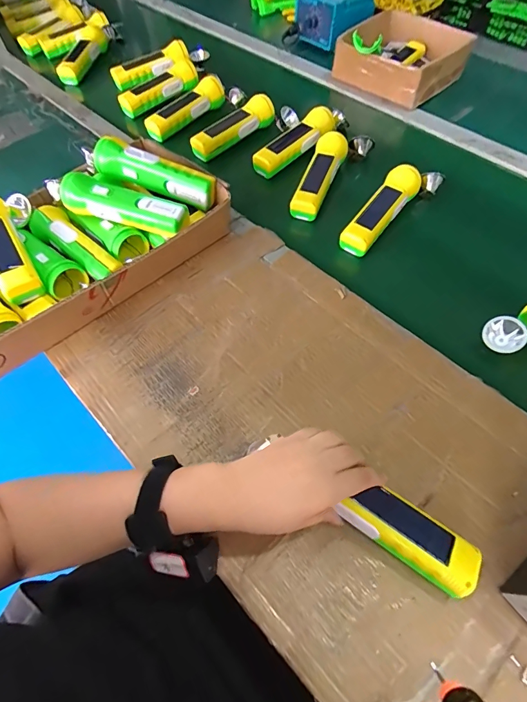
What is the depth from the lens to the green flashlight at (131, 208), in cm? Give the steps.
Edges: (59, 184), (185, 226)
True size across the view ≈ 17.5 cm
Size in pixels = sqrt((185 - 59)^2 + (226 - 184)^2) = 133 px
Focal length ≈ 370 px
Depth = focal length * true size / size in pixels = 370 * 17.5 / 133 = 48.7 cm
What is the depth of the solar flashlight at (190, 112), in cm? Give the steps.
Edges: (149, 136), (222, 84)
True size across the view ≈ 17.1 cm
Size in pixels = sqrt((222 - 149)^2 + (136 - 84)^2) = 90 px
Depth = focal length * true size / size in pixels = 370 * 17.1 / 90 = 70.3 cm
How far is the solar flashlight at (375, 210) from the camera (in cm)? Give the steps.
Edges: (415, 167), (344, 251)
True size across the view ≈ 16.2 cm
Size in pixels = sqrt((415 - 344)^2 + (251 - 167)^2) = 110 px
Depth = focal length * true size / size in pixels = 370 * 16.2 / 110 = 54.5 cm
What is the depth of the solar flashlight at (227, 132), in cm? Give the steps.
Edges: (194, 155), (272, 103)
True size across the view ≈ 17.0 cm
Size in pixels = sqrt((272 - 194)^2 + (155 - 103)^2) = 94 px
Depth = focal length * true size / size in pixels = 370 * 17.0 / 94 = 66.9 cm
